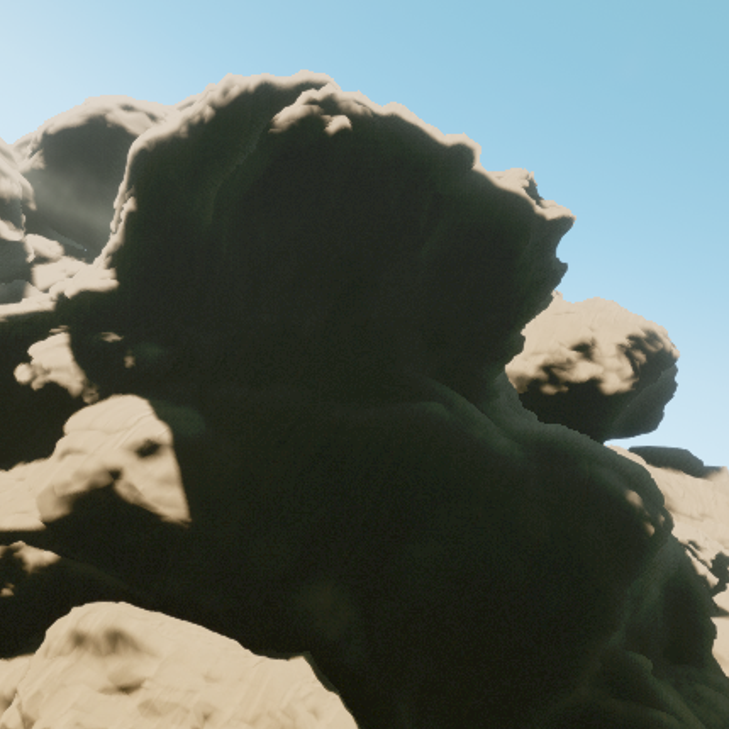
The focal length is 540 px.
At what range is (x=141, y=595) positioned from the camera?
27.6 metres

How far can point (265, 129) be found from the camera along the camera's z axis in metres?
36.0

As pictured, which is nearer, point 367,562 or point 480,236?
point 367,562

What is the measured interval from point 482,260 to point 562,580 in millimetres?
24801

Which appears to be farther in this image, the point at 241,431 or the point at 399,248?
the point at 399,248

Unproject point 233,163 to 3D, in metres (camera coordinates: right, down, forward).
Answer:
(-9.34, -13.95, 38.74)

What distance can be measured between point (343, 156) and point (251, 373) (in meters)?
15.9

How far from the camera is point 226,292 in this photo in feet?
134

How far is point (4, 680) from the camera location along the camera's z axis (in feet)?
72.7

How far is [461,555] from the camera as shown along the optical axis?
103 ft

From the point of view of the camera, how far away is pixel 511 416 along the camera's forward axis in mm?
50317

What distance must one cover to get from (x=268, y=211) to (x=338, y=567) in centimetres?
2349

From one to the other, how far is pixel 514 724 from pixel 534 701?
1.80m

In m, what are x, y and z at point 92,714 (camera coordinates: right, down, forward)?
(-9.76, 12.55, 17.67)

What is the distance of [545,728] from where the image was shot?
111ft

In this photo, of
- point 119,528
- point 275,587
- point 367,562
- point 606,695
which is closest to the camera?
point 119,528

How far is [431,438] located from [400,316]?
10927 mm

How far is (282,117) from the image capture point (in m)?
35.7

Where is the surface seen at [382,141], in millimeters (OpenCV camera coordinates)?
(1025, -14916, 38410)

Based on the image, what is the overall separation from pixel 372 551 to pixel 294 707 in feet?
47.4

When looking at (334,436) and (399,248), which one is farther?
(399,248)

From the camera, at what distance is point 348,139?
36.5 m

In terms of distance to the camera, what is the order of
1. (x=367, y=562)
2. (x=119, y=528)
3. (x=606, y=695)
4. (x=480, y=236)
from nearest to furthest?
(x=119, y=528) < (x=367, y=562) < (x=606, y=695) < (x=480, y=236)
